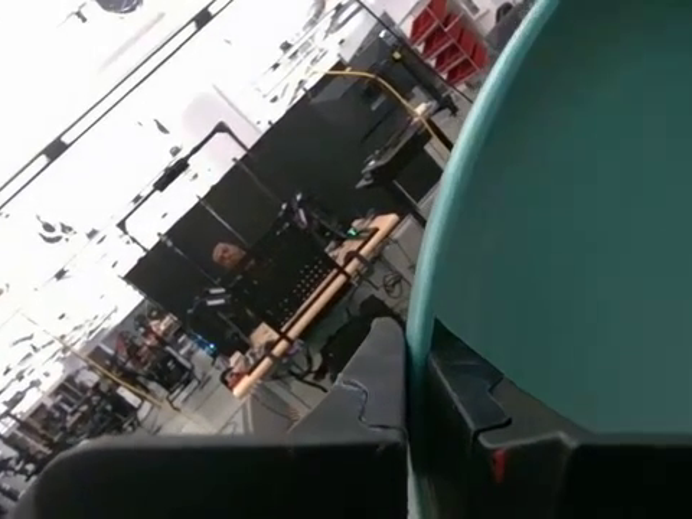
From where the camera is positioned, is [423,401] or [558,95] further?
[558,95]

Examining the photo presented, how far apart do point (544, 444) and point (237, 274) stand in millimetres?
2323

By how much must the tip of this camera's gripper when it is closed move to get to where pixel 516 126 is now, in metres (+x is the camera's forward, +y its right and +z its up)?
(0.012, 0.029, 0.055)

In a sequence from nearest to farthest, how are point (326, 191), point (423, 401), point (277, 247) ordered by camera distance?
point (423, 401), point (277, 247), point (326, 191)

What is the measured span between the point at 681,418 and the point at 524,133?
4.48 inches

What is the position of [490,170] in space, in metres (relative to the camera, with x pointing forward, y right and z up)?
(0.122, 0.039, 0.024)

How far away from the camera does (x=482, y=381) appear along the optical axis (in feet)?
0.24

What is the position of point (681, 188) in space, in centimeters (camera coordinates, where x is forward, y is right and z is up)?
(13.9, 10.4, 2.2)

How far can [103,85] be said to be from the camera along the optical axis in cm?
305.9

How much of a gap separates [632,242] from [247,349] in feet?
8.96

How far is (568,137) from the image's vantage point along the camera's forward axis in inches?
4.98

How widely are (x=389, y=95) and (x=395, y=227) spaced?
837 millimetres

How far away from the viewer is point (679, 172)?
13.8cm

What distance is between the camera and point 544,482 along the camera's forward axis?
0.136ft

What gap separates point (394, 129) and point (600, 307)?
2.87 meters

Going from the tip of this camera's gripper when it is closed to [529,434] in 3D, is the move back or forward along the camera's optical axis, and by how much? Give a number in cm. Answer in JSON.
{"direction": "back", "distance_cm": 5.2}

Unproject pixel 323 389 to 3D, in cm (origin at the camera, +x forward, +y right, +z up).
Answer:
(279.0, -12.9, -77.9)

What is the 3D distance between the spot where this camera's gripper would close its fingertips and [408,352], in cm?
2.1

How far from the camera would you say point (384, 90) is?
2.74 meters

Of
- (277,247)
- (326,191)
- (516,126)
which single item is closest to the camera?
(516,126)

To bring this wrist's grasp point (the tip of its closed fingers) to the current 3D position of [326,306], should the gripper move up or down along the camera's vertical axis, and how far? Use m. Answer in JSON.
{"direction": "down", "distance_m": 0.227}

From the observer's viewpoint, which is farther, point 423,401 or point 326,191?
point 326,191

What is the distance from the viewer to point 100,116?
10.180ft

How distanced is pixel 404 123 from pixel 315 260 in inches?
41.85

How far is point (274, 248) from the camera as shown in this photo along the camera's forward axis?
2366 mm

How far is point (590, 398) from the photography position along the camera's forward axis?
143 millimetres
